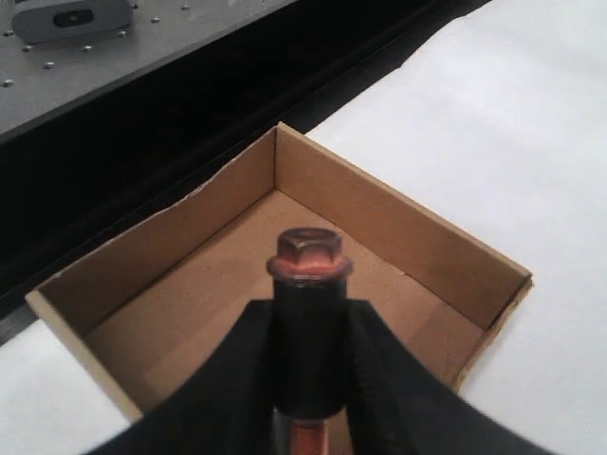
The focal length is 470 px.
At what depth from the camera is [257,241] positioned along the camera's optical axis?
0.863 feet

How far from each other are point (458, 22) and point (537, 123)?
0.139m

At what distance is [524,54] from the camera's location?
0.398 metres

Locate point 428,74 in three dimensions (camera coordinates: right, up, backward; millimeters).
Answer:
(99, 106, -374)

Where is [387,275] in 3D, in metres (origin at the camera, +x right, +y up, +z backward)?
(0.045, -0.037, -0.254)

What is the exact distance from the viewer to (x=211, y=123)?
0.332 meters

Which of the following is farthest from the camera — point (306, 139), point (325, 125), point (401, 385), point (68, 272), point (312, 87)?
point (312, 87)

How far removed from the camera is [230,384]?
0.078m

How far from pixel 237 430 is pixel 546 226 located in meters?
0.267

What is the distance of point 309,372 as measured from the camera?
104 mm

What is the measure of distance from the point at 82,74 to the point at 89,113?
0.026 meters

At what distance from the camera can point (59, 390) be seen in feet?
0.691

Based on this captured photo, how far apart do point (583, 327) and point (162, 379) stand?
20.9 centimetres

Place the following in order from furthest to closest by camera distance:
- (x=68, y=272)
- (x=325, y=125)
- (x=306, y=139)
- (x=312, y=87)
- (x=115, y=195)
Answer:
(x=312, y=87), (x=325, y=125), (x=115, y=195), (x=306, y=139), (x=68, y=272)

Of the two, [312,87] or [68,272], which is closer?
[68,272]

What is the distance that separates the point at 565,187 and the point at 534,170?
2.1cm

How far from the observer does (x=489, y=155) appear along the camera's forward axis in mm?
319

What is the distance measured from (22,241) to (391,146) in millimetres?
233

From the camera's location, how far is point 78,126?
259mm

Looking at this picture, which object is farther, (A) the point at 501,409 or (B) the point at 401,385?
(A) the point at 501,409

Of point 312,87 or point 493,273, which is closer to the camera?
point 493,273

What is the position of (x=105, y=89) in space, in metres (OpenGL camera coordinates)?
(-0.110, 0.066, -0.262)

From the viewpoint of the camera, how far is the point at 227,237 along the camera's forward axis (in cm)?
26.3
